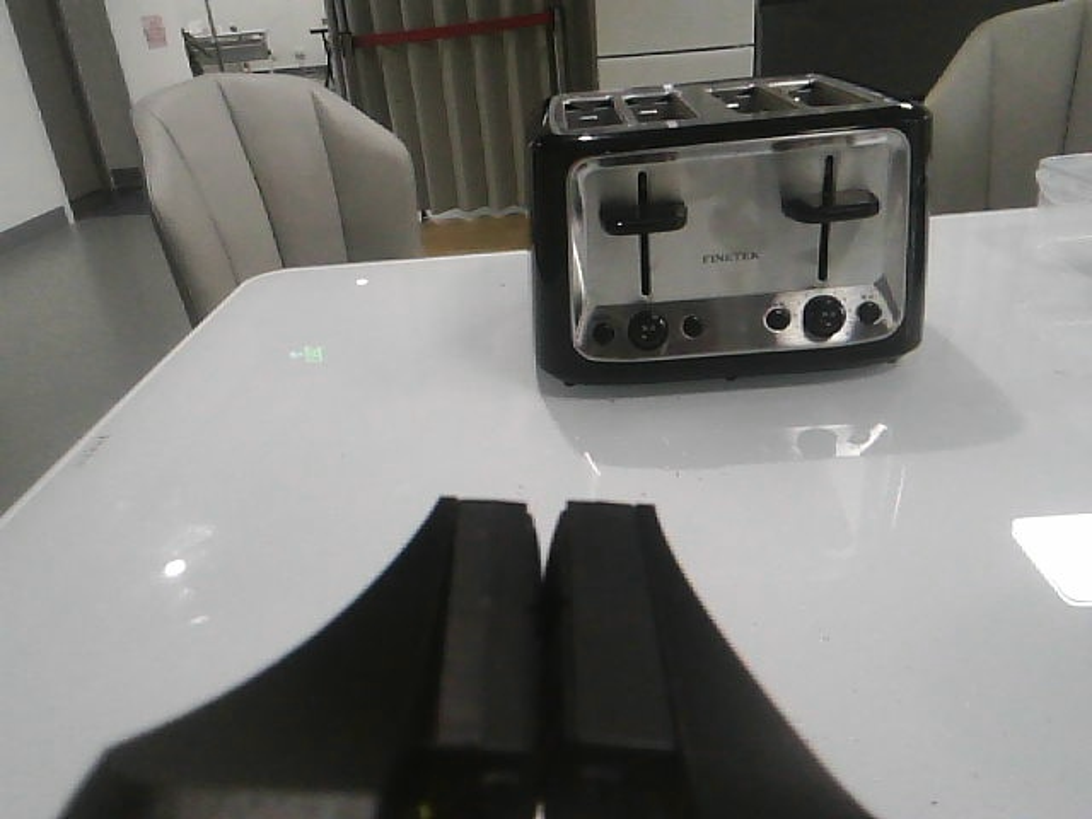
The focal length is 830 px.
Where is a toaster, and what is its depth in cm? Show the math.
Location: (729, 226)
Edges: (533, 241), (925, 216)
Span in the image = √((925 - 533)² + (241 - 216)²) = 393 px
Actual span ≈ 24.8 cm
Distance from the camera = focal length × actual span / span in the image = 830 × 24.8 / 393 = 52.4 cm
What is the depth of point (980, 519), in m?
0.417
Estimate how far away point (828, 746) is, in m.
0.305
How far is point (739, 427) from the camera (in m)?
0.522
